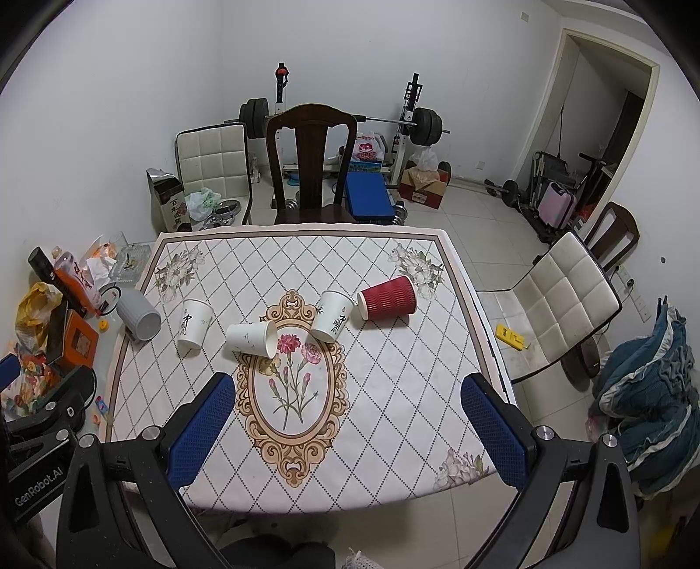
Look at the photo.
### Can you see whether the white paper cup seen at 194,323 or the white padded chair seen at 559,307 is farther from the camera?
The white padded chair

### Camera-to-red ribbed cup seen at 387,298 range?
54.4 cm

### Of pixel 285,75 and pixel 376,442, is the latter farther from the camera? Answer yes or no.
No

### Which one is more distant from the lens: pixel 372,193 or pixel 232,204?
Pixel 372,193

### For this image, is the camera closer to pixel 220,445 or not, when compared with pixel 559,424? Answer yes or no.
Yes

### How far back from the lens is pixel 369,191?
177.8 cm

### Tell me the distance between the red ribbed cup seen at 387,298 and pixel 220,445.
43.5 cm

